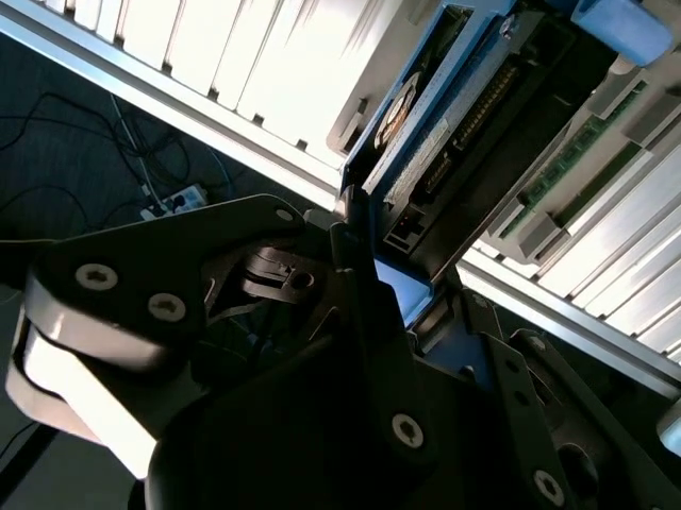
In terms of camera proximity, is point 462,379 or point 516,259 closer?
point 462,379

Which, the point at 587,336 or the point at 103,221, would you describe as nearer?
the point at 587,336

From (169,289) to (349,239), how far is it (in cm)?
5.3

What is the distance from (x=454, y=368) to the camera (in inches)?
4.23

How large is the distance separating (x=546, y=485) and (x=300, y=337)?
58mm

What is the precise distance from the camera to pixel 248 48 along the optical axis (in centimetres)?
30.8

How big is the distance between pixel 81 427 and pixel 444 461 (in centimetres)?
6.8

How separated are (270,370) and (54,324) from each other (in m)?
0.035

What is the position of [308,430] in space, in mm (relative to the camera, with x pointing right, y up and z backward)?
(-5, -28, -66)

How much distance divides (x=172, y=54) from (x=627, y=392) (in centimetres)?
175.6

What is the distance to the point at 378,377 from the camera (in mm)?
72

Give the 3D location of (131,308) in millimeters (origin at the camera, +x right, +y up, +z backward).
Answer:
(-34, -9, -68)

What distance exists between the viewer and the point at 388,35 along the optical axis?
287 mm

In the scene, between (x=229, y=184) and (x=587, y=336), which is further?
(x=229, y=184)

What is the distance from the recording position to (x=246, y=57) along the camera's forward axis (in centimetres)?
31.2

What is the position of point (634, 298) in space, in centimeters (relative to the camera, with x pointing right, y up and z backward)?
(26.7, -4.1, -37.6)

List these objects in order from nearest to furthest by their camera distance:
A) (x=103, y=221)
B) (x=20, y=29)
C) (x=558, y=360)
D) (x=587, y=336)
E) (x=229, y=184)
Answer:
(x=558, y=360) → (x=20, y=29) → (x=587, y=336) → (x=229, y=184) → (x=103, y=221)

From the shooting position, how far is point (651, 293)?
372 mm

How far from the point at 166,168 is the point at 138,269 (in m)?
1.313

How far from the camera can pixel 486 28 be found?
12.3cm

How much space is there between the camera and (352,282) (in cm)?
9.5

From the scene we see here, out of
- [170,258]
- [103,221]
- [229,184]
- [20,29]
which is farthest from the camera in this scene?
[103,221]

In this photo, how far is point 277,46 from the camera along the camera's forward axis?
30.5 centimetres
